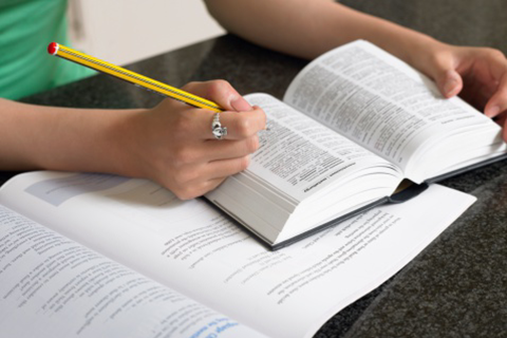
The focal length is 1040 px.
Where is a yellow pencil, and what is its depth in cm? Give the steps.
Pixel: (130, 76)
Opposite edges: (48, 47), (223, 110)
Apparent size = sqrt((223 - 48)^2 + (110 - 47)^2) = 186 px
True size ≈ 12.5 cm
Depth = focal length * true size / apparent size = 1040 * 12.5 / 186 = 69.9 cm
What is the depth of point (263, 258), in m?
0.689
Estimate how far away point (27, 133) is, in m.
0.803
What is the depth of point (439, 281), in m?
0.680
